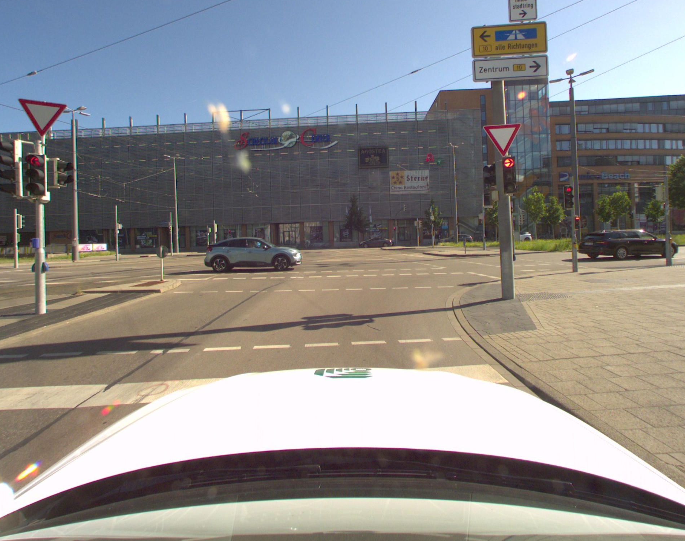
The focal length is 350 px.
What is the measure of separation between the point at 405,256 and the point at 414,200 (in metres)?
40.8

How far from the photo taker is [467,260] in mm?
18969

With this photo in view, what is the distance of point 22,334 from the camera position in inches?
223

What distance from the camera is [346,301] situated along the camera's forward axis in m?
8.36

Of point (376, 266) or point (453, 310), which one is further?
point (376, 266)

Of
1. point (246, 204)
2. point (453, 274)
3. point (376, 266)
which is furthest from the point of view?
point (246, 204)

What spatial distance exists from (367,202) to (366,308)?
55794mm

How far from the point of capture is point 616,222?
6723 centimetres

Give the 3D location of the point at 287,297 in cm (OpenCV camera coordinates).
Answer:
(-142, 65, 902)

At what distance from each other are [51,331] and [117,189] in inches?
2752

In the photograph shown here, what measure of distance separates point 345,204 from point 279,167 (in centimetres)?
1380

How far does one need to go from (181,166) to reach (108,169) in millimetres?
14042

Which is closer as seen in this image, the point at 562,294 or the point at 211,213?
the point at 562,294

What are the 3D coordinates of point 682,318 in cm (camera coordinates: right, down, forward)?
(521, 72, 554)

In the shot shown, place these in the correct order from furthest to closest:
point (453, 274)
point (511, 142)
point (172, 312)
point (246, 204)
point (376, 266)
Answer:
point (246, 204) → point (376, 266) → point (453, 274) → point (511, 142) → point (172, 312)

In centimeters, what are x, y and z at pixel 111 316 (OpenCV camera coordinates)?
(-454, 88, 693)

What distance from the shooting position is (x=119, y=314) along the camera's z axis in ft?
23.4

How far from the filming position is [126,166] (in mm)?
63432

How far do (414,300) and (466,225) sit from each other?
58372mm

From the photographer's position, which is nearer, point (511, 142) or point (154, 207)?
point (511, 142)

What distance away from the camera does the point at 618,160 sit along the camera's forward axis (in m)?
66.1

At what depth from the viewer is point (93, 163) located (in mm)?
70329

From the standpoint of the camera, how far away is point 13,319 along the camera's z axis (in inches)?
263
